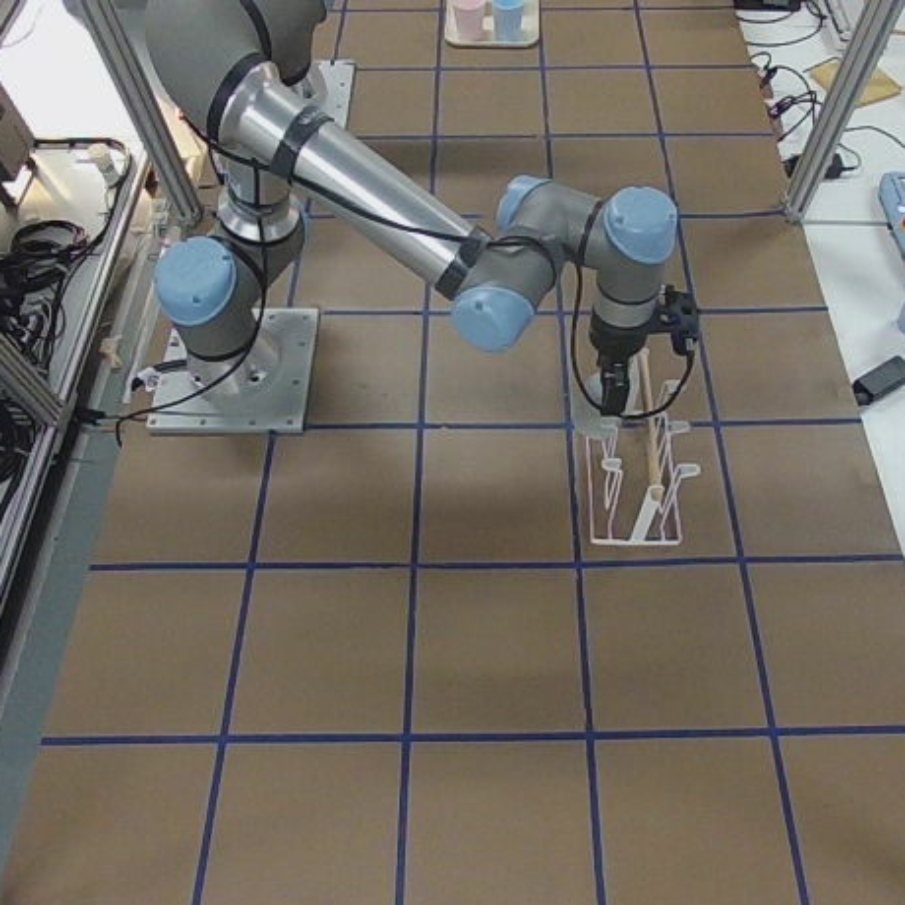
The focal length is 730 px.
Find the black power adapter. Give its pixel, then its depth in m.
(876, 382), 1.286 m
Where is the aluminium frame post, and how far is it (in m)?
(868, 42), 1.103 m
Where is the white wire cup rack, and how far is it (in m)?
(632, 479), 1.131 m
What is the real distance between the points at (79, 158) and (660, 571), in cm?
248.7
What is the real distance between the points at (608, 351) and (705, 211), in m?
0.68
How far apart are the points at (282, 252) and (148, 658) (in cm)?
61.6
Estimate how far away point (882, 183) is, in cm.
153.8
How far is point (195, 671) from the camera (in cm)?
98.8
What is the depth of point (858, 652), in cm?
99.5
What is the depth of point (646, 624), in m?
1.02
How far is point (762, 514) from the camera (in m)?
1.10
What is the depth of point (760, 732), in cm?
94.7
